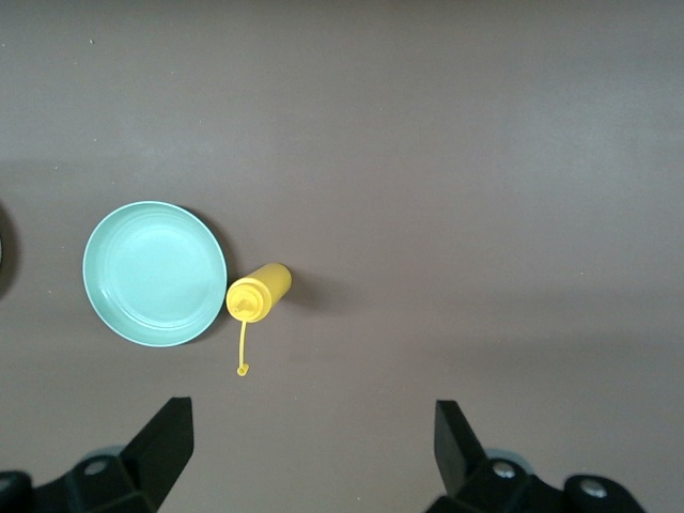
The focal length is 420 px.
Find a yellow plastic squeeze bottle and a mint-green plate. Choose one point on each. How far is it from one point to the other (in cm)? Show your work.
Yellow plastic squeeze bottle: at (254, 293), depth ~ 41.8 cm
Mint-green plate: at (155, 273), depth ~ 56.9 cm
Offset across the image ~ 17.2 cm
Depth offset = 56.9 - 41.8 = 15.1 cm
Distance = sqrt(offset across the image**2 + depth offset**2) = sqrt(17.2**2 + 15.1**2) = 22.9 cm
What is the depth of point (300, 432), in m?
0.60
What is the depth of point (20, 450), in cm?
62.7
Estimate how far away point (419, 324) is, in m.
0.56
